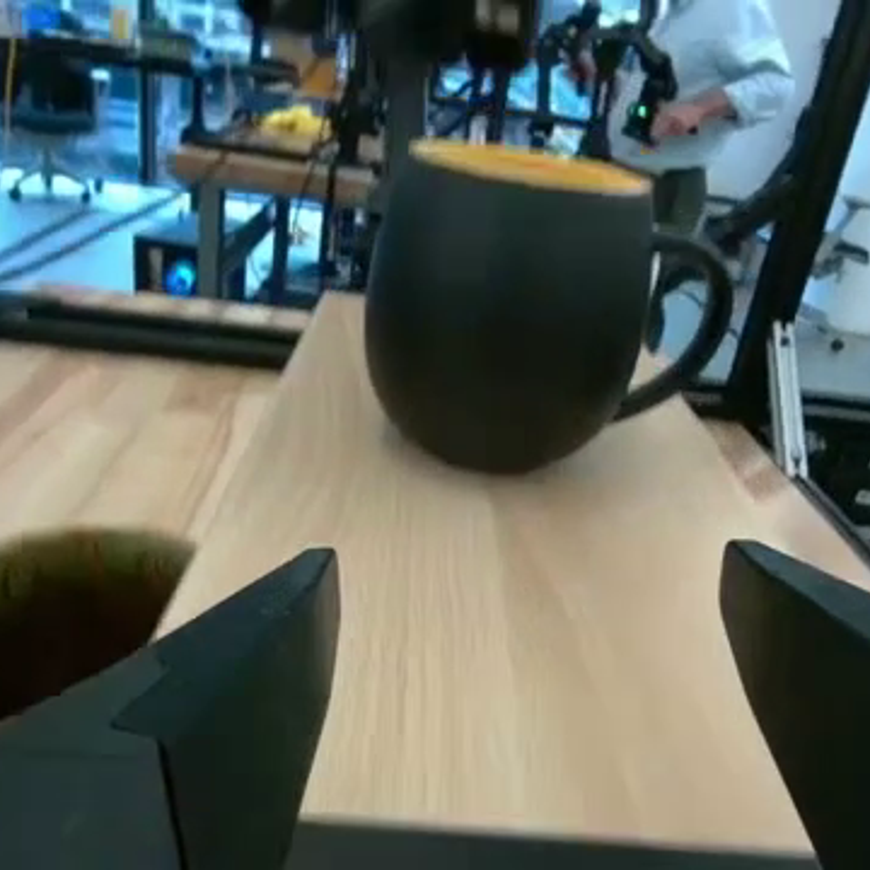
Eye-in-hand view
> Please estimate the fingertips' distance from the dark mug at pixel (506, 305). No need to be exact. Say it as you would aloud.
seventeen centimetres
